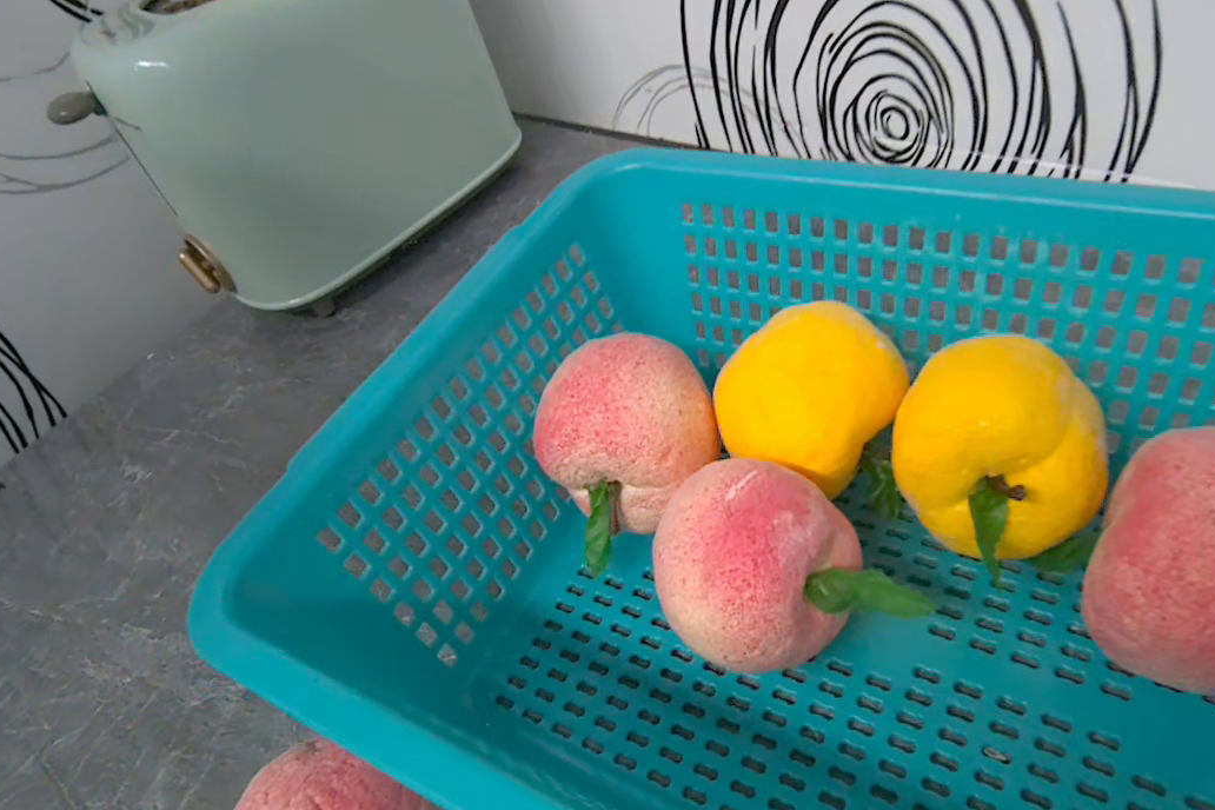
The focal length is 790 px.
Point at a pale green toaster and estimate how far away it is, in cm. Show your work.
Location: (305, 103)
Endpoints: (154, 184), (488, 55)
Apparent size = sqrt((488 - 154)^2 + (184 - 55)^2) = 358 px
Physical size ≈ 22.3 cm
Depth = focal length * physical size / apparent size = 790 * 22.3 / 358 = 49.2 cm
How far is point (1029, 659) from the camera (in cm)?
29.0
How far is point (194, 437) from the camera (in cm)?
48.5
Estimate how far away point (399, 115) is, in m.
0.515
